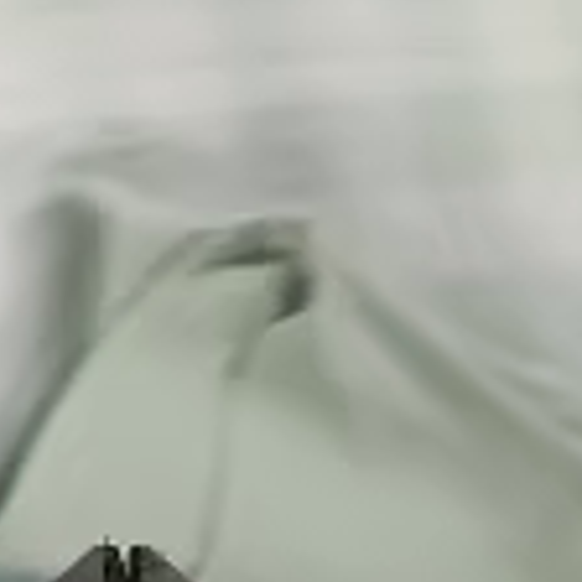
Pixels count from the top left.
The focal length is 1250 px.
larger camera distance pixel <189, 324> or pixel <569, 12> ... pixel <569, 12>
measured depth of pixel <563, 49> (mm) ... 563
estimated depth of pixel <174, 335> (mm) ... 479
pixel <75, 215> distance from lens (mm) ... 467
